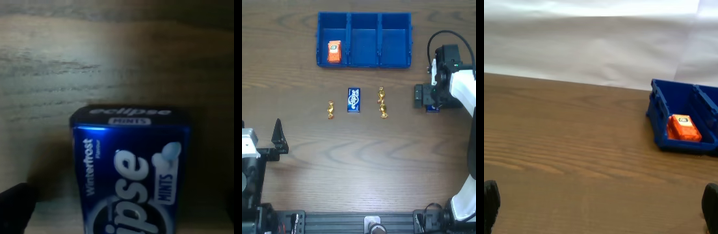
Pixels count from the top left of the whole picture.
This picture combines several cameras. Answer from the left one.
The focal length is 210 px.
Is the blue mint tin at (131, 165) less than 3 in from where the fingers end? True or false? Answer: true
